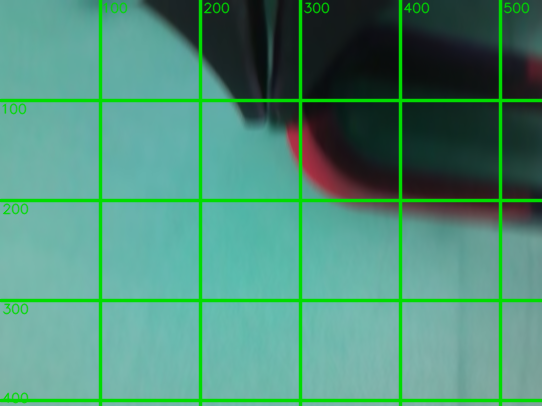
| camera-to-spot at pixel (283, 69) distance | 8.5 cm |
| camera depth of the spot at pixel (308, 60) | 8.0 cm |
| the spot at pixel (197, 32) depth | 7.2 cm |
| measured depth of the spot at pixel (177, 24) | 7.0 cm |
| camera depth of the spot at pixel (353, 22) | 6.8 cm |
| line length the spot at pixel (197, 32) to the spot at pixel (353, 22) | 2.6 cm |
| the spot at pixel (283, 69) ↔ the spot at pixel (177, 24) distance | 2.4 cm |
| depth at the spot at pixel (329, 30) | 7.0 cm |
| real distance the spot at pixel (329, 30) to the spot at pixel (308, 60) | 1.1 cm |
